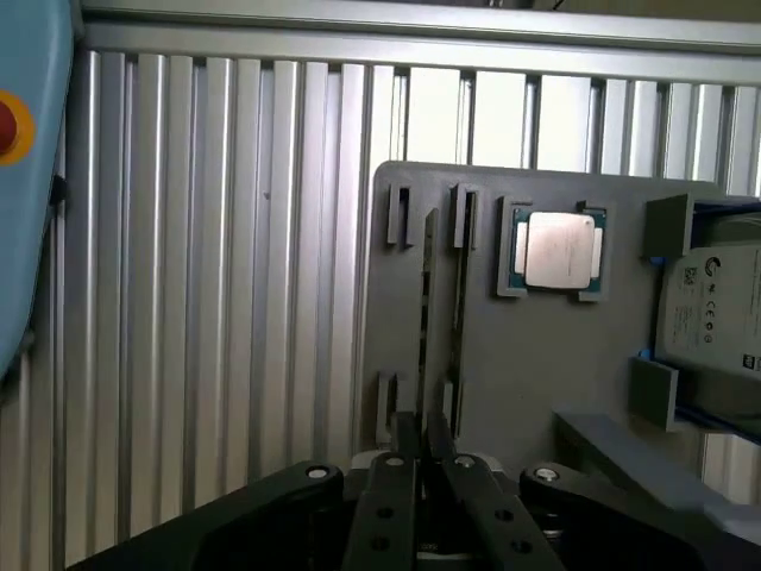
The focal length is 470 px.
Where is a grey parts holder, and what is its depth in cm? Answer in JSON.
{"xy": [497, 359], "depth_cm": 27.7}
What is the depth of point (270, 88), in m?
0.282
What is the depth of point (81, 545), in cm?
28.6
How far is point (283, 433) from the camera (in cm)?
28.7
